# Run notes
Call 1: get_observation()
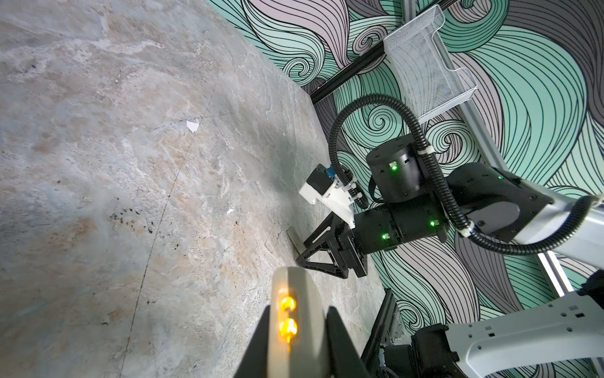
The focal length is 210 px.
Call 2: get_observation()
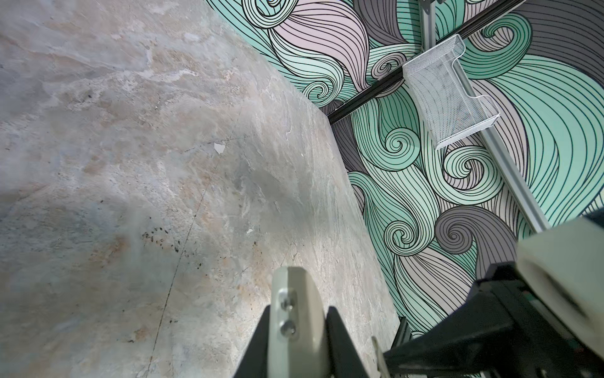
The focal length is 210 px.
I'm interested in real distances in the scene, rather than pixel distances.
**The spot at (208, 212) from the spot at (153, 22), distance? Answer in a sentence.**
It comes to 24.7 centimeters.

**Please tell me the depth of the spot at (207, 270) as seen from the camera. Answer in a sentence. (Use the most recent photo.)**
The camera is 21.2 centimeters from the spot at (207, 270).

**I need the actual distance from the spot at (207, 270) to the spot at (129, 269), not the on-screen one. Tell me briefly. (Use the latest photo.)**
Best guess: 6.6 centimeters.

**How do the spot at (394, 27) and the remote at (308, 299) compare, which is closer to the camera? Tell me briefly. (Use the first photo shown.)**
Should be the remote at (308, 299).

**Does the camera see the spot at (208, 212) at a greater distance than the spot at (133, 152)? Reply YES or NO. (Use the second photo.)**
YES

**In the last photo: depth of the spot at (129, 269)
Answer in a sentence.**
The camera is 16.2 centimeters from the spot at (129, 269).

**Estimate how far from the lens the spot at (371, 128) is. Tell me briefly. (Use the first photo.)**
77.1 centimeters.

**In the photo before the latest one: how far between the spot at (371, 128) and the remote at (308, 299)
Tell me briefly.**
roughly 78.5 centimeters

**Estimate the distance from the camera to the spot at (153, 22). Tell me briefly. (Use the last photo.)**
Roughly 27.6 centimeters from the viewpoint.

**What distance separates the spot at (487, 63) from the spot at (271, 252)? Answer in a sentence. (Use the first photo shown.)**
They're about 78.9 centimeters apart.

